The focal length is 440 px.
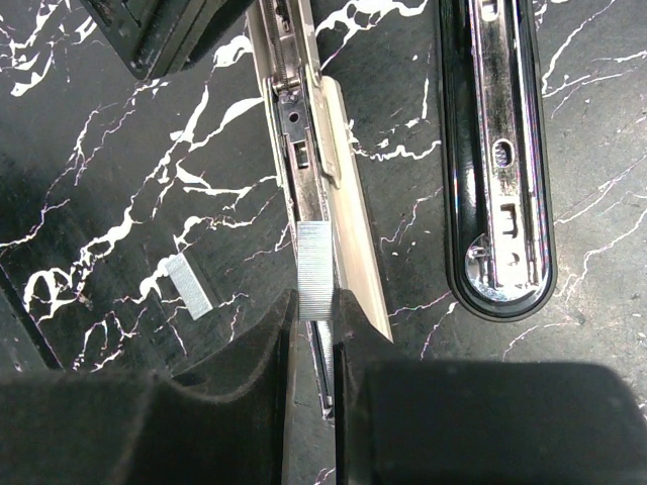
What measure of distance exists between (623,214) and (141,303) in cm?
22.5

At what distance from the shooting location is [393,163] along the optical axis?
0.191 meters

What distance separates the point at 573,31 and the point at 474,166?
0.066 metres

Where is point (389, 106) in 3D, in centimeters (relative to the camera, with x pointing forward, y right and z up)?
(19.1, 2.9, 5.9)

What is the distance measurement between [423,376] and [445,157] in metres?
0.160

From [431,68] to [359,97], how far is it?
0.108 feet

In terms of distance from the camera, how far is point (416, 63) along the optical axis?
188 mm

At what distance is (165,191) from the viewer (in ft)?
0.740

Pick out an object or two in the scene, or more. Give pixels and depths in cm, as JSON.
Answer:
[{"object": "desk", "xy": [618, 303], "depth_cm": 16.5}, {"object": "loose strip", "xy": [188, 286], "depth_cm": 21.2}, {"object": "stapler", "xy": [340, 152], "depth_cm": 18.6}]

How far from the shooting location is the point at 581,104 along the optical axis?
0.169 meters

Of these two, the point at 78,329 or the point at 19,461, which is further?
the point at 78,329

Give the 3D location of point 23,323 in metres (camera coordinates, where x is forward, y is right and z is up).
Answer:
(0.256, -0.172, -0.047)

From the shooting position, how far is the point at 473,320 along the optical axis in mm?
181

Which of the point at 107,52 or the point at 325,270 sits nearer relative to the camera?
the point at 325,270

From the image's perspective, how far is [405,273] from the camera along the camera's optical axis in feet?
0.622

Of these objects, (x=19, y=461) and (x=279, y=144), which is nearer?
(x=19, y=461)

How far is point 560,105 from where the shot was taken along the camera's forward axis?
17.1 cm

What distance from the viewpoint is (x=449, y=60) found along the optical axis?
0.576 feet
